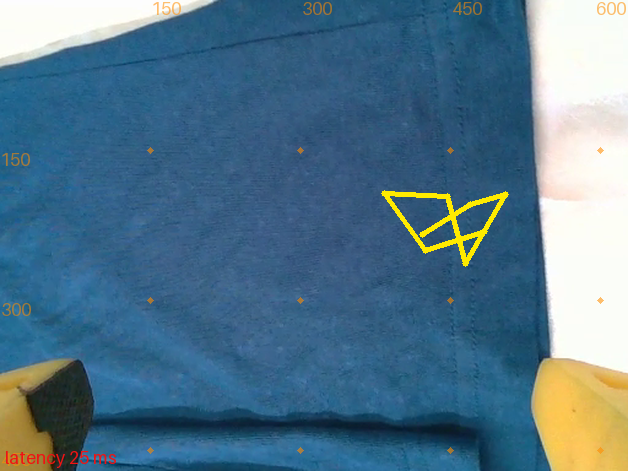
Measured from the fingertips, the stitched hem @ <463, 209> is 7.9 cm away.
